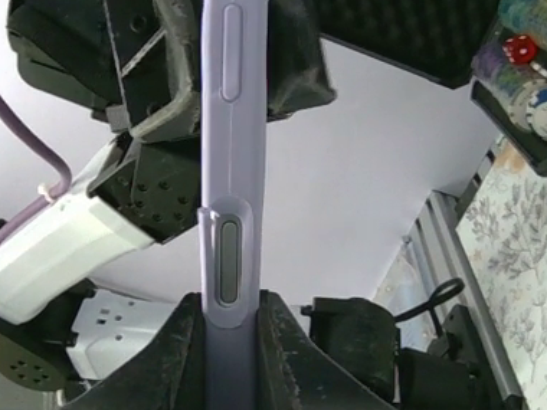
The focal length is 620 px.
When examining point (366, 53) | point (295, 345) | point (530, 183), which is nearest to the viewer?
point (295, 345)

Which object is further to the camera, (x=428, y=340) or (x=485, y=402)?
(x=428, y=340)

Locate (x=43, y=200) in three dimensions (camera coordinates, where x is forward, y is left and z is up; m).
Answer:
(0.433, 0.163, 0.003)

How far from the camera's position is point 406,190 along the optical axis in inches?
30.54

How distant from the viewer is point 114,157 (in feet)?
1.216

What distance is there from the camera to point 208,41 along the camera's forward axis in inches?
4.73

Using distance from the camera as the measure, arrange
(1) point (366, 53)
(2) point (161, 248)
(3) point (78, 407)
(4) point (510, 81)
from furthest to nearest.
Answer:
1. (2) point (161, 248)
2. (1) point (366, 53)
3. (4) point (510, 81)
4. (3) point (78, 407)

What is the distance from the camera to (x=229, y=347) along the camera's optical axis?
0.418ft

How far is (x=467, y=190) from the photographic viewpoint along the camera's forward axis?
72.5cm

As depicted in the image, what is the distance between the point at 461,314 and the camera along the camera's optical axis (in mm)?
571

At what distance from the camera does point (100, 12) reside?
0.964 feet

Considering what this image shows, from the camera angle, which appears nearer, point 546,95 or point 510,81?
point 546,95

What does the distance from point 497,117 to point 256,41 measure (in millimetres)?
460

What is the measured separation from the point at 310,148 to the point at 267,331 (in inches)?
25.65

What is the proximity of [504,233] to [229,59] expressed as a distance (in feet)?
1.639

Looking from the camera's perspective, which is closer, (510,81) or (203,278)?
(203,278)

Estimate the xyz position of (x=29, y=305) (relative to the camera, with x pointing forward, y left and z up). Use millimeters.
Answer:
(459, 185, -76)

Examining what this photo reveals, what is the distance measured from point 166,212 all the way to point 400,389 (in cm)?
25.3

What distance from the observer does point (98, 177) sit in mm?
365

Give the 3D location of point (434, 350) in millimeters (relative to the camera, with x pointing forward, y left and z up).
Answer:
(606, -154, -140)

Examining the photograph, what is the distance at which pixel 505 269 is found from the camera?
54.3 cm

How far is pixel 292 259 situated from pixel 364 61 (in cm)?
27.6

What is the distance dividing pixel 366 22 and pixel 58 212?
1.202ft
